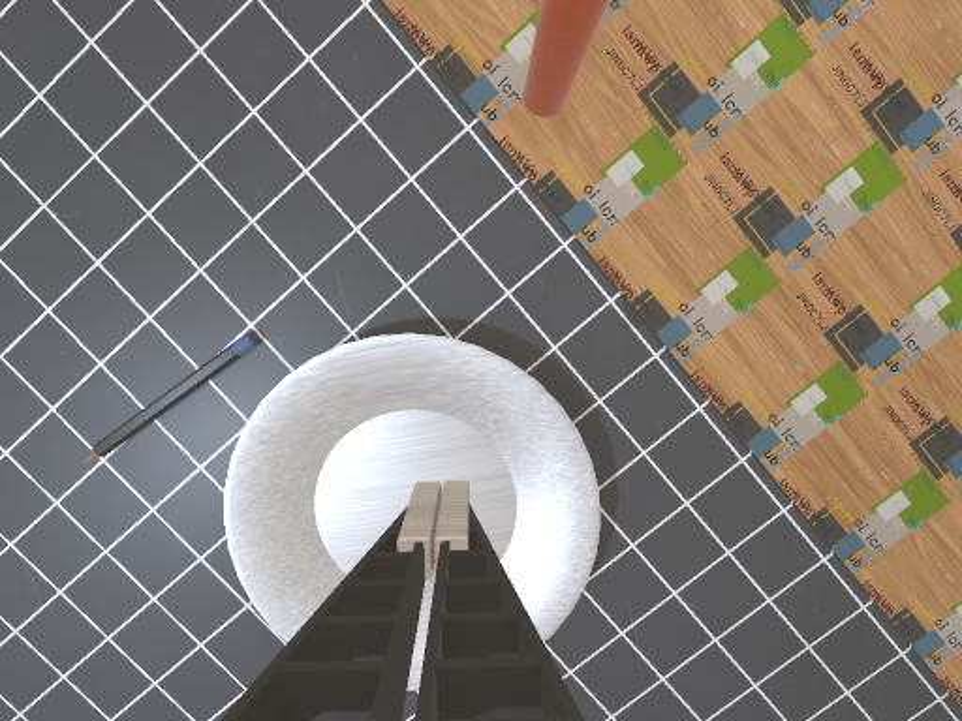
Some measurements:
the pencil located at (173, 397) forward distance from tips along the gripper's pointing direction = 12.3 centimetres.
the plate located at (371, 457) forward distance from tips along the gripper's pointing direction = 12.5 centimetres.
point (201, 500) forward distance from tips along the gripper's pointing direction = 13.2 centimetres.
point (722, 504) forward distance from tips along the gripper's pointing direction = 12.6 centimetres.
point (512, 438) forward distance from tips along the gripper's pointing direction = 11.9 centimetres.
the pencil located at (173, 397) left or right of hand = Left.
